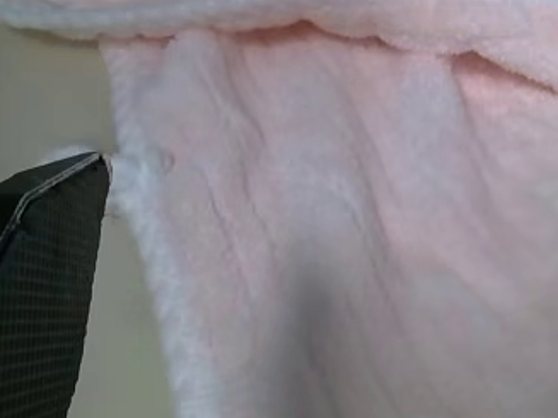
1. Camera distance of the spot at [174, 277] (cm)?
18.6 cm
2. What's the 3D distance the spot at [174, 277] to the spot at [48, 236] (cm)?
11.0 cm
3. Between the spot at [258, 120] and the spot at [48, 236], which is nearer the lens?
the spot at [48, 236]
